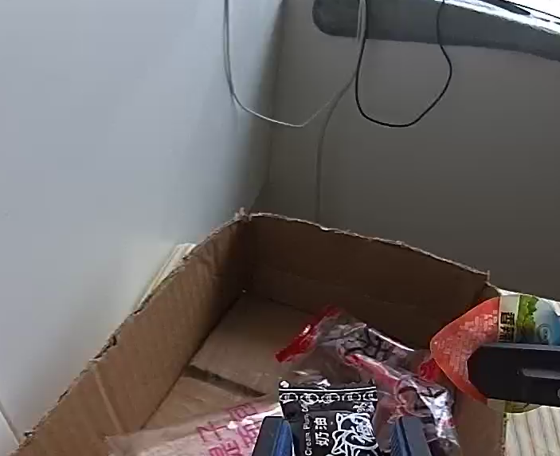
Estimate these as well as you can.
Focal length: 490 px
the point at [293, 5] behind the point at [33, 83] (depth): 45.8 cm
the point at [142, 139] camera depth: 30.9 cm
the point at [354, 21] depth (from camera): 63.1 cm
